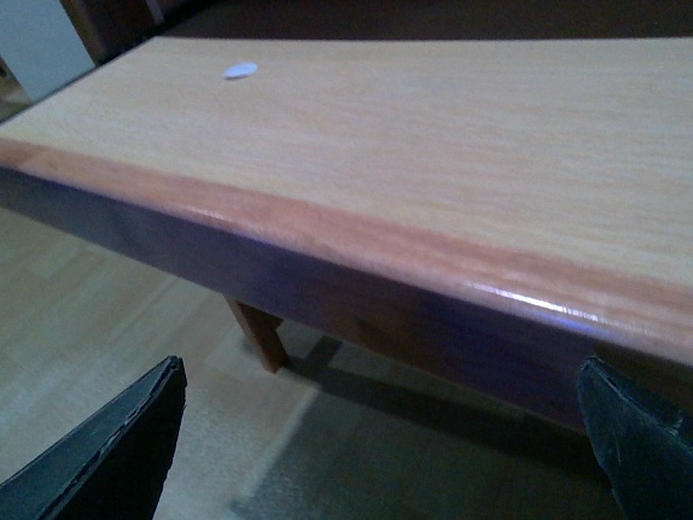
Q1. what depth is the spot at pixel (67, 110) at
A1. 33.8 centimeters.

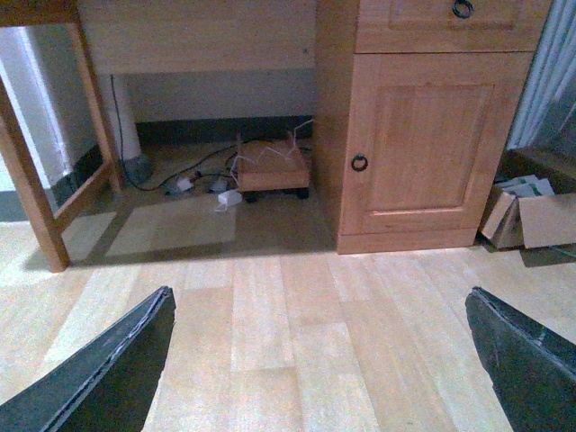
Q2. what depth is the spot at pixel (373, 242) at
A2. 102.5 centimeters.

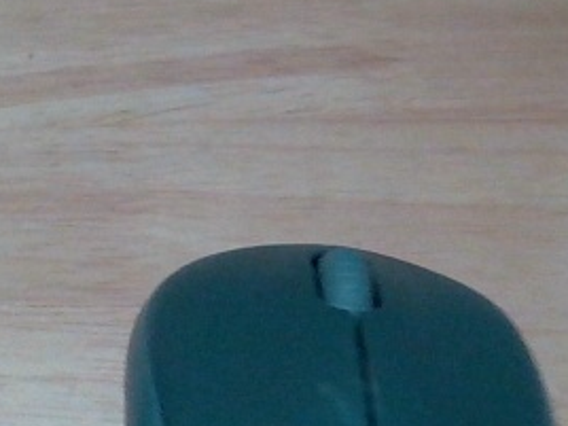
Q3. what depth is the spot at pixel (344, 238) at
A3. 16.3 centimeters.

